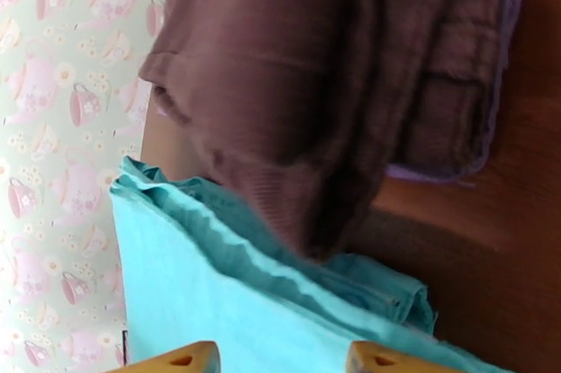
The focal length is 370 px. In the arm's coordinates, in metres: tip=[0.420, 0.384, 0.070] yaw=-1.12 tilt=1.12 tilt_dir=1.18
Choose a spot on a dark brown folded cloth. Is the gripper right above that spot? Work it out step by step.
Dark brown folded cloth: at (299, 50)
Going straight down, the gripper lands at: (372, 331)
Error right in the image ≈ 0.025 m (as if seen from straight overhead; perspective puts the point's pixel left of the landing spot)
Error up in the image ≈ 0.069 m
Image right, in the arm's axes = (cos(yaw), sin(yaw)) = (cos(-1.12), sin(-1.12)) = (0.436, -0.900)
Image up, in the arm's axes = (-sin(yaw), cos(yaw)) = (0.900, 0.436)
Move = error right * image right + error up * image up = 0.025 * (0.436, -0.900) + 0.069 * (0.900, 0.436) = (0.073, 0.008) m
Goal = tip + move = (0.420, 0.384) + (0.073, 0.008) = (0.493, 0.392) m
Distance to move = sqrt(0.073^2 + 0.008^2) = 0.073 m
Lined up (within 0.02 m)? 0.073 >= 0.02, so no
